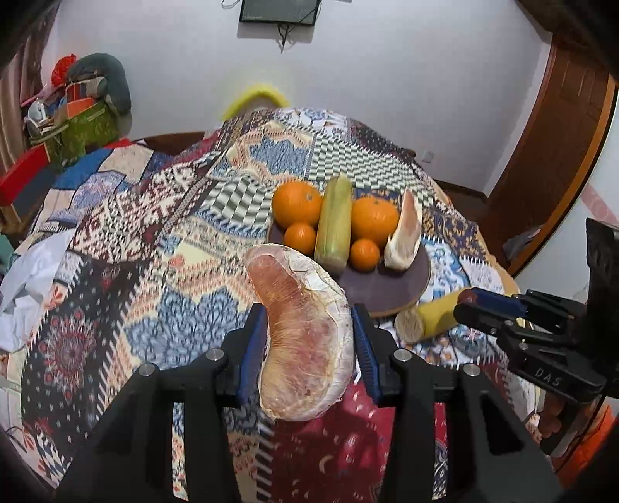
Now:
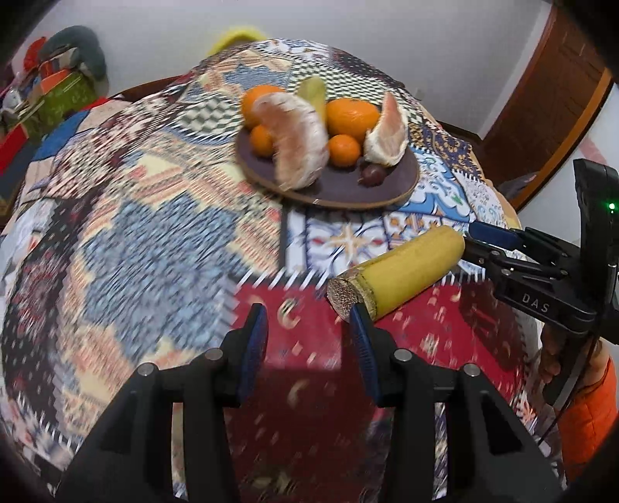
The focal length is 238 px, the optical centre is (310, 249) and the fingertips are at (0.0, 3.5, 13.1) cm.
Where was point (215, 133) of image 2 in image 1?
[246, 223]
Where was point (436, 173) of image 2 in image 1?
[445, 266]
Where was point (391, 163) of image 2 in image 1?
[406, 266]
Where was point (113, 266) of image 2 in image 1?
[160, 354]
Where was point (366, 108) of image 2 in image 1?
[386, 209]
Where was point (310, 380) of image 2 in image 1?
[335, 454]
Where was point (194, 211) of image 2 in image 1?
[234, 309]
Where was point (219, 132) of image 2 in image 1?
[250, 222]
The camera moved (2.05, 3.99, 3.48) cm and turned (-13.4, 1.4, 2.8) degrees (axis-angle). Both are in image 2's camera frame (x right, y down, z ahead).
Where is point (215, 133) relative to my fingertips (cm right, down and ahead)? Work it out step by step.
Match in image 1: (246, 223)
Lens distortion: too large to triangulate
Estimated depth ≈ 23.6 cm
Right of the camera ≈ -11.0 cm
Down from the camera ≈ -13.5 cm
From the fingertips = (right, down, depth) - fingertips = (-11.0, -13.5, 23.6) - (0.0, 3.5, 13.1) = (-11.0, -17.0, 10.5) cm
Between the fingers? no
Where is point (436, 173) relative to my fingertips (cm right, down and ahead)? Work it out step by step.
Match in image 1: (445, 266)
Lens distortion: too large to triangulate
Estimated depth ≈ 24.8 cm
Right of the camera ≈ 15.2 cm
Down from the camera ≈ -9.2 cm
From the fingertips = (right, down, depth) - fingertips = (15.2, -9.2, 24.8) - (0.0, 3.5, 13.1) = (15.2, -12.7, 11.7) cm
Between the fingers? no
